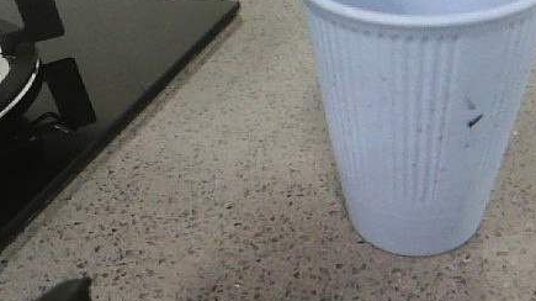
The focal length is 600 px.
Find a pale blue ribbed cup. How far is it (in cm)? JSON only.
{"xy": [455, 72], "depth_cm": 16.7}
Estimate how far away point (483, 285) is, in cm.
22.4
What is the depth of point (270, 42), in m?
0.39
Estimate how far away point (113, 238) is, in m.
0.26
